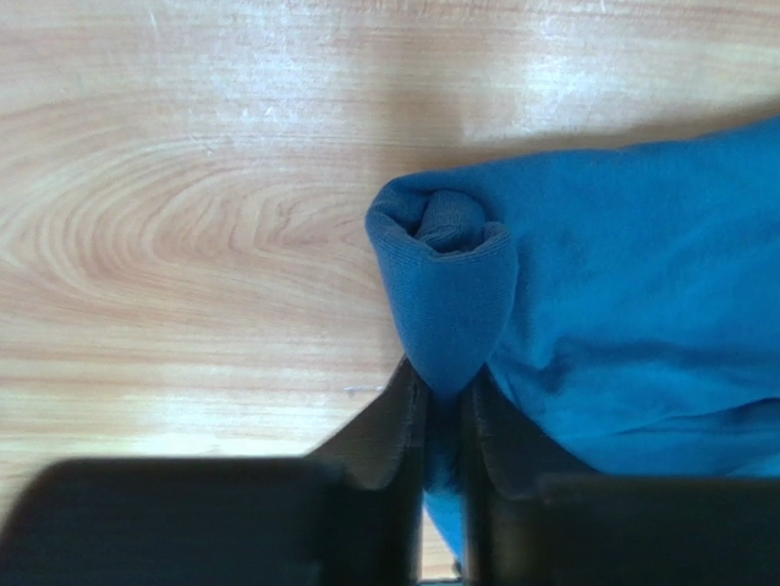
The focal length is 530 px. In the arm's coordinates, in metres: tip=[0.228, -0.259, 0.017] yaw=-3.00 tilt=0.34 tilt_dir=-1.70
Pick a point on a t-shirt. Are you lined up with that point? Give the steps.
T-shirt: at (715, 280)
Spot straight below the gripper: (441, 330)
Error right in the image: about 0.078 m
Error up in the image: about 0.020 m
Image right, in the arm's axes = (cos(yaw), sin(yaw)) = (cos(-3.00), sin(-3.00)) = (-0.990, -0.141)
Image up, in the arm's axes = (-sin(yaw), cos(yaw)) = (0.141, -0.990)
Move = error right * image right + error up * image up = 0.078 * (-0.990, -0.141) + 0.020 * (0.141, -0.990) = (-0.074, -0.031) m
Goal = tip + move = (0.228, -0.259) + (-0.074, -0.031) = (0.154, -0.290) m
Length of the move = sqrt((-0.074)^2 + (-0.031)^2) = 0.080 m
Lined up (within 0.02 m)? 0.080 >= 0.02, so no
